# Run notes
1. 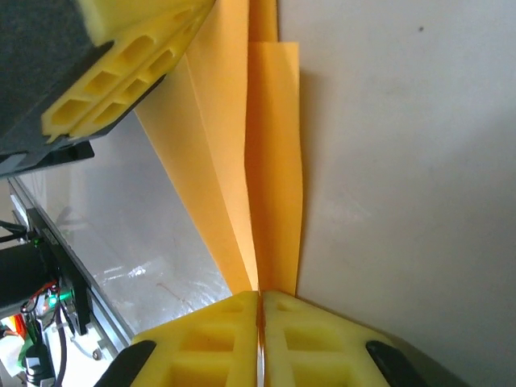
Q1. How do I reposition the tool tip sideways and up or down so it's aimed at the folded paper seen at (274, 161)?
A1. 0 centimeters right and 4 centimeters up should do it.

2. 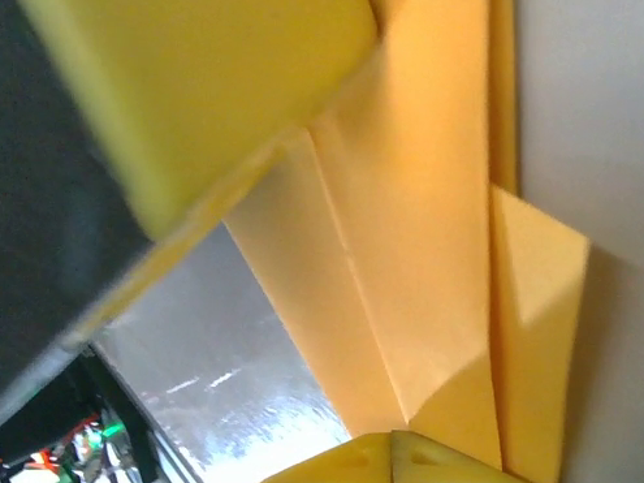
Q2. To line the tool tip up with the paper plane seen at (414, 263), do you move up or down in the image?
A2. Up, toward the paper plane seen at (414, 263).

